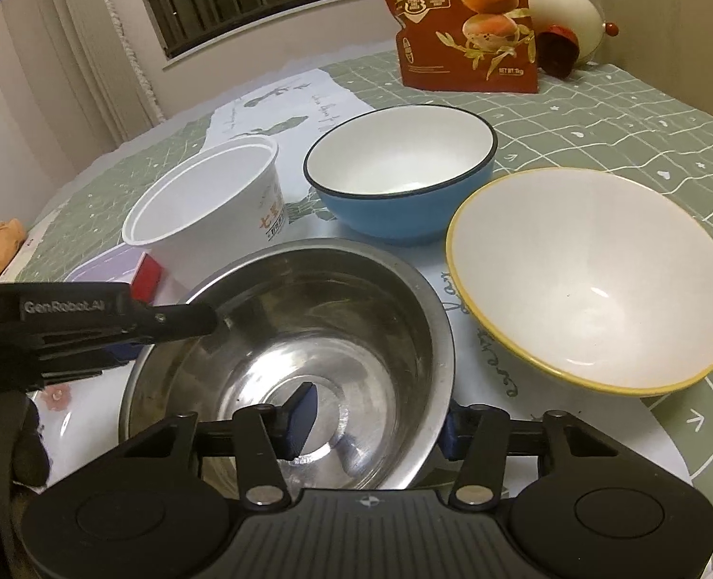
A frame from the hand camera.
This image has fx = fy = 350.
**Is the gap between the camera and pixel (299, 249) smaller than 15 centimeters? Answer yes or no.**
no

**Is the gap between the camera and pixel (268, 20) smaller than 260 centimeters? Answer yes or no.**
yes

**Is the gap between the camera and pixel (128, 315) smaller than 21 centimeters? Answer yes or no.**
yes

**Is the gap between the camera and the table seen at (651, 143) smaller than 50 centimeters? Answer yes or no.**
yes

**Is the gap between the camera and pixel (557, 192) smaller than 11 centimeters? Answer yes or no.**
no

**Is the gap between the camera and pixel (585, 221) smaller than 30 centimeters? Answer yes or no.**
yes

